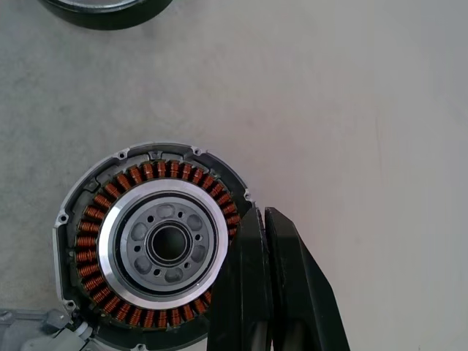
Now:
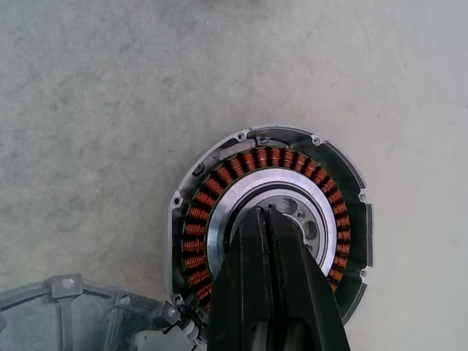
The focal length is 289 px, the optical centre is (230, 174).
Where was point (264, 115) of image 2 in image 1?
[162, 136]
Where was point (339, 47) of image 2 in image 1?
[237, 71]
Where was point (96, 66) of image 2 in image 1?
out of view
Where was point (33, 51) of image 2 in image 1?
out of view
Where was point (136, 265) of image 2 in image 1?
[34, 279]
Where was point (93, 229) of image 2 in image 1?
out of view
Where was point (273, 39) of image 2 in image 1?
[170, 67]
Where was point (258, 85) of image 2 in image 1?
[156, 108]
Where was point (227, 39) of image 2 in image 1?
[123, 69]
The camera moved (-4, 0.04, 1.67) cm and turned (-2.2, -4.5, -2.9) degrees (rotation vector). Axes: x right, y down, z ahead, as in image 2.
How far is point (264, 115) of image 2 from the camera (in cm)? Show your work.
In image 1: (162, 136)
Lens distortion: small
Corrected for the turn = (162, 136) rotated by (2.2, 4.5, 2.9) degrees = (187, 123)
Shift in x = 187 − 264 = -77 px
Pixels from centre = 187 − 230 = -43 px
Depth = (focal length × move right − pixels from centre × move ahead) / shift = (289 × (-4) − (-43) × 1.67) / (-77) = (-1156 − (-71.81)) / (-77) = -1084.19 / (-77) = 14.1 cm
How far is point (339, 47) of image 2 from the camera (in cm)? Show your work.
In image 1: (237, 71)
Lens distortion: small
Corrected for the turn = (237, 71) rotated by (2.2, 4.5, 2.9) degrees = (266, 59)
Shift in x = 266 − 339 = -73 px
Pixels from centre = 266 − 230 = 36 px
Depth = (focal length × move right − pixels from centre × move ahead) / shift = (289 × (-4) − 36 × 1.67) / (-73) = (-1156 − 60.12) / (-73) = -1216.12 / (-73) = 16.7 cm
